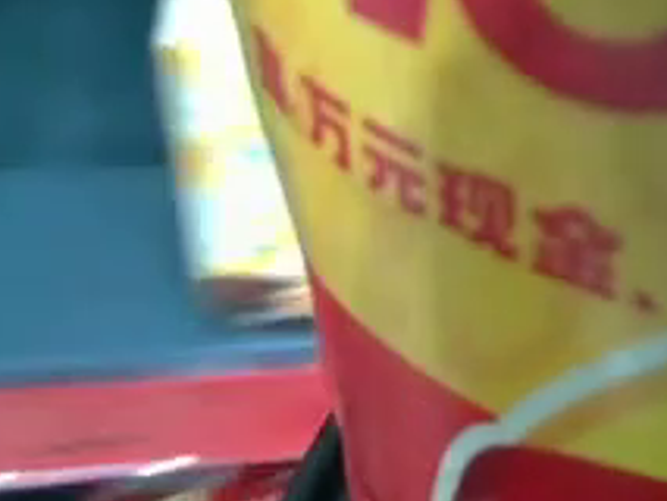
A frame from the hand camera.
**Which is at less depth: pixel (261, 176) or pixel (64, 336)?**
Pixel (261, 176)

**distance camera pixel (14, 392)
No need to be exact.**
Around 17 in

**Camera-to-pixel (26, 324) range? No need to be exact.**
Around 18 in

